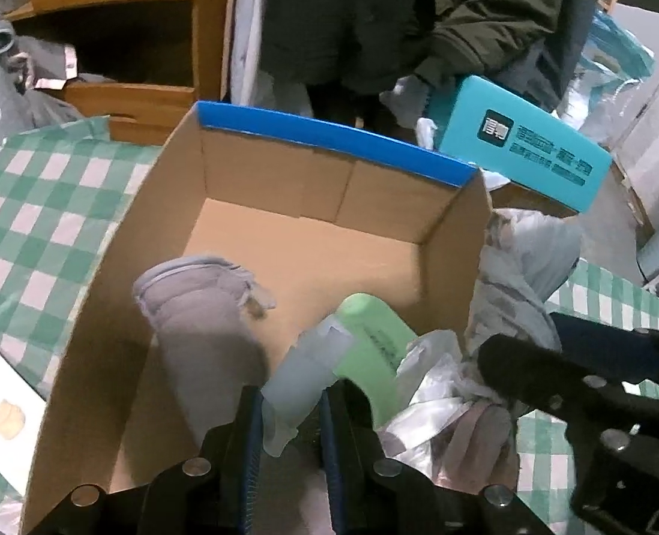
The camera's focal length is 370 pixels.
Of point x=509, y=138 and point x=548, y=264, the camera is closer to point x=548, y=264.
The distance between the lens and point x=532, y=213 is fourteen centimetres.
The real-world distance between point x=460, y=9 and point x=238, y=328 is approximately fifty-seven centimetres.
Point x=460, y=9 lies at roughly forty-five centimetres from the camera.
